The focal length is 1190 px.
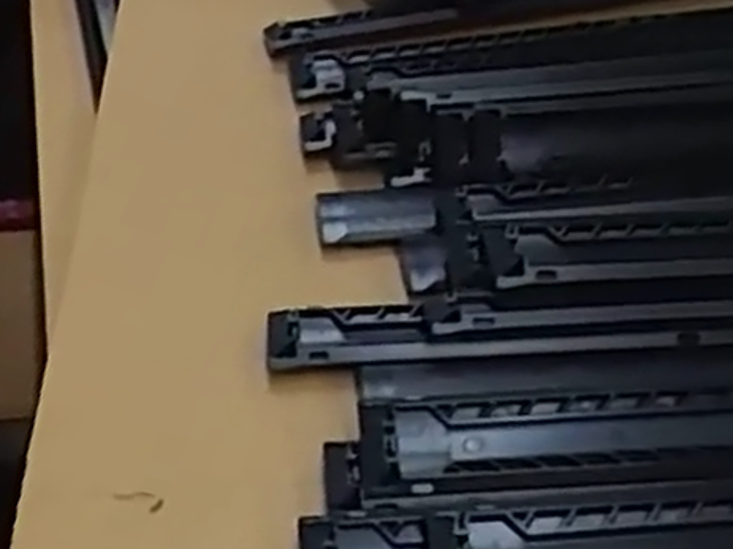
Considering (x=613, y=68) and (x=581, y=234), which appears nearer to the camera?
(x=581, y=234)

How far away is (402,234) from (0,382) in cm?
57.7

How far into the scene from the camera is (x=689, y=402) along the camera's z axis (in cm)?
30.9

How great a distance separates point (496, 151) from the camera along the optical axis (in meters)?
0.383

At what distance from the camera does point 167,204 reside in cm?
41.9

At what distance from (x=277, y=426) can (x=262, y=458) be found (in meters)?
0.013

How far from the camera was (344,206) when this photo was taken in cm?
39.1

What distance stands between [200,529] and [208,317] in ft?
0.276

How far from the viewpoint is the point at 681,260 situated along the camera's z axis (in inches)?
13.67

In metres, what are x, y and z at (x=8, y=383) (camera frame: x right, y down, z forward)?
(-0.268, 0.082, 0.877)

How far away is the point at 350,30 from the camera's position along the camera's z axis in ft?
1.569

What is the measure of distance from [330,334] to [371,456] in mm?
52

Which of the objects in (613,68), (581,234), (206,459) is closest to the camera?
(206,459)

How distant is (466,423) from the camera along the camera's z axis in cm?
30.6

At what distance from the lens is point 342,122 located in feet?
1.341

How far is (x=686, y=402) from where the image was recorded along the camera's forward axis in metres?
0.309

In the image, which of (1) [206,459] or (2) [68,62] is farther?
(2) [68,62]

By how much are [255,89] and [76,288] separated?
0.125 m

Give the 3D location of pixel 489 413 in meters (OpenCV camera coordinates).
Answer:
(0.031, 0.035, 0.307)

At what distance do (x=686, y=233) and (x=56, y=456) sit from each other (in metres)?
0.191

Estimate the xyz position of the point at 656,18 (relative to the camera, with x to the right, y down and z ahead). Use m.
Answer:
(0.117, -0.104, 0.485)

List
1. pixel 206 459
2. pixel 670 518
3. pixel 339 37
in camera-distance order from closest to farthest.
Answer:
pixel 670 518
pixel 206 459
pixel 339 37

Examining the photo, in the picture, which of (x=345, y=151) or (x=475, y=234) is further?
(x=345, y=151)
